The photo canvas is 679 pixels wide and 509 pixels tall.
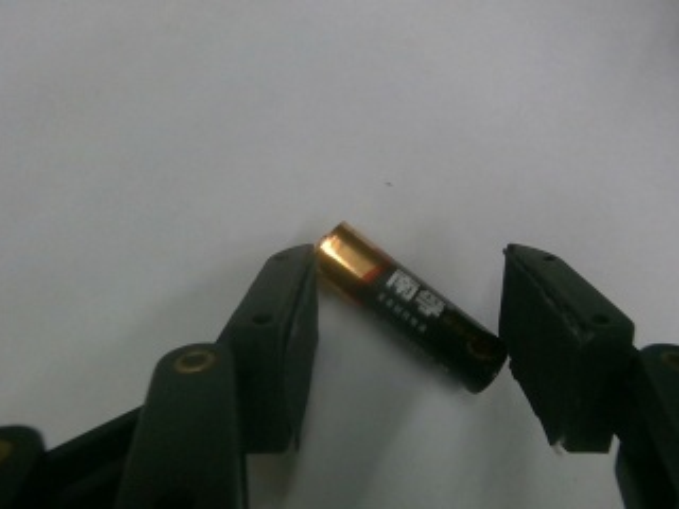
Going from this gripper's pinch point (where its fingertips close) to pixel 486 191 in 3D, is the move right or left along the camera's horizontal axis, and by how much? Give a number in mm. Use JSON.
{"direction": "right", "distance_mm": 27}

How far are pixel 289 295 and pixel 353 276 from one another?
0.103 feet

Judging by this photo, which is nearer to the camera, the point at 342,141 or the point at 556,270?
the point at 556,270

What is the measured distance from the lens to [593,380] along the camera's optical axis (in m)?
0.067

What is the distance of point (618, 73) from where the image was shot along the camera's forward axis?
163mm

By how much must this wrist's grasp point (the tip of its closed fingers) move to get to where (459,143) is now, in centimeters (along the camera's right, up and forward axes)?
(2.0, 4.0, 2.7)

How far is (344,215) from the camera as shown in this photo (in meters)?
0.123

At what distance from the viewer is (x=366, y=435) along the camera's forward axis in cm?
10.4

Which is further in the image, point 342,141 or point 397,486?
point 342,141

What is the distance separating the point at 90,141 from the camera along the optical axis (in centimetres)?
11.8

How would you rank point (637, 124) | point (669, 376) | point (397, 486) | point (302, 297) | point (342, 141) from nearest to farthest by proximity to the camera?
point (669, 376), point (302, 297), point (397, 486), point (342, 141), point (637, 124)

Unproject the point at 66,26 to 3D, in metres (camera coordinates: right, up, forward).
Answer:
(-0.075, 0.063, 0.129)

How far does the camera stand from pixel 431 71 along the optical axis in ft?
0.481

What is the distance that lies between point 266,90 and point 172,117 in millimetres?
27

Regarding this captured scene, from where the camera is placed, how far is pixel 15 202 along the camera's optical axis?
0.360ft

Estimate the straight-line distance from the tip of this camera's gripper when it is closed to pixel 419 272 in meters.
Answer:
0.010

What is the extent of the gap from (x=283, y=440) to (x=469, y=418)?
0.057 metres

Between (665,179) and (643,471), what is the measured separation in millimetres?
124

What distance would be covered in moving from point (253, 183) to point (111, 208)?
34 mm

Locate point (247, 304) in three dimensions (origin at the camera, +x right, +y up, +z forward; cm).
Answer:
(-1.5, -0.8, 7.5)

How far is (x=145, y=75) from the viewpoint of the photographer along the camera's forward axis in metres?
0.128

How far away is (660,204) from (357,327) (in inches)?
4.36

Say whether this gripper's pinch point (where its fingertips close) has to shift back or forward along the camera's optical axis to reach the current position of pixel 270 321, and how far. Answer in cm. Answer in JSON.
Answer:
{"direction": "back", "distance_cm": 4.2}

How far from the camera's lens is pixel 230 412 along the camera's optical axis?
2.22 inches

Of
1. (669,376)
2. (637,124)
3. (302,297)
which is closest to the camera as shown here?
(669,376)

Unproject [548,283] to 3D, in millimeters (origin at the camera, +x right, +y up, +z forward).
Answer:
(36, -5, 78)
